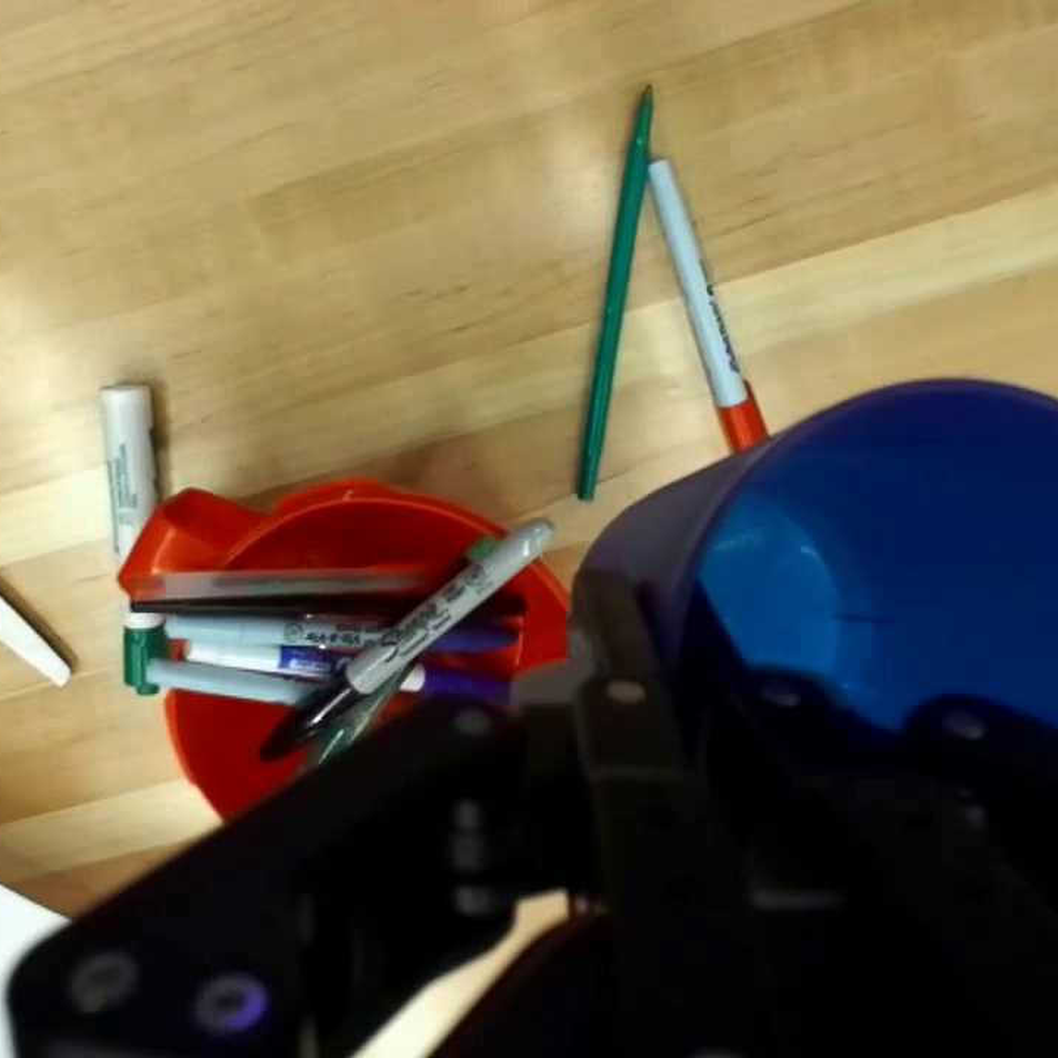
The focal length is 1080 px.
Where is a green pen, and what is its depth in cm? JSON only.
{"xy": [619, 294], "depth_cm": 38.6}
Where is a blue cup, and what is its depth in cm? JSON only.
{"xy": [994, 572], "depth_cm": 19.1}
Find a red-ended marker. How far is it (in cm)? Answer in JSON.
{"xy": [703, 294], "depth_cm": 38.1}
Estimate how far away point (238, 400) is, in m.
0.408
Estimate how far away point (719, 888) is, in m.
0.087
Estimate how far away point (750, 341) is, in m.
0.392
